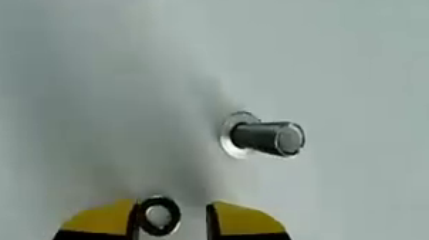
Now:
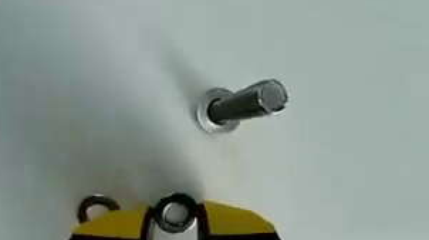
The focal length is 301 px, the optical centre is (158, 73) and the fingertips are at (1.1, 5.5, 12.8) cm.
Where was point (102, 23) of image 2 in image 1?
[131, 38]
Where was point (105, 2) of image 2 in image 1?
[135, 16]
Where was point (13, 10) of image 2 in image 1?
[43, 17]
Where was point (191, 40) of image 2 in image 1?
[218, 62]
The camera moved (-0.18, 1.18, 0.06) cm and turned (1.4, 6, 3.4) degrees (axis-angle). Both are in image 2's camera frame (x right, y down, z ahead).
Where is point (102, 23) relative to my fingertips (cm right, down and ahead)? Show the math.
Match in image 1: (131, 38)
Lens distortion: small
With the camera's turn undone = (131, 38) rotated by (-1.4, -6, -3.4) degrees = (97, 48)
Shift in y = 48 - 23 = 25 px
Pixels from centre = 48 - 73 = -25 px
Depth = (focal length * move down - pixels from centre * move ahead) / shift = (301 * 1.18 - (-25) * 0.06) / 25 = (355.18 - (-1.5)) / 25 = 356.68 / 25 = 14.3 cm
Right of the camera = (x - centre x) * depth / focal length = (102 - 158) * 14.3 / 301 = -2.7 cm
Down from the camera = (y - centre y) * depth / focal length = (23 - 73) * 14.3 / 301 = -2.4 cm
From the fingertips = (right, down, depth) - fingertips = (-2.7, -2.4, 14.3) - (1.1, 5.5, 12.8) = (-3.8, -7.9, 1.5) cm
Would the fingertips close on that exact spot? no
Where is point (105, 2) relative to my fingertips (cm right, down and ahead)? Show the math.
Match in image 1: (135, 16)
Lens distortion: too large to triangulate
Depth by eye ≈ 14.2 cm
Right of the camera ≈ -2.6 cm
Down from the camera ≈ -3.5 cm
From the fingertips = (right, down, depth) - fingertips = (-2.6, -3.5, 14.2) - (1.1, 5.5, 12.8) = (-3.7, -9.0, 1.4) cm
Would the fingertips close on that exact spot? no
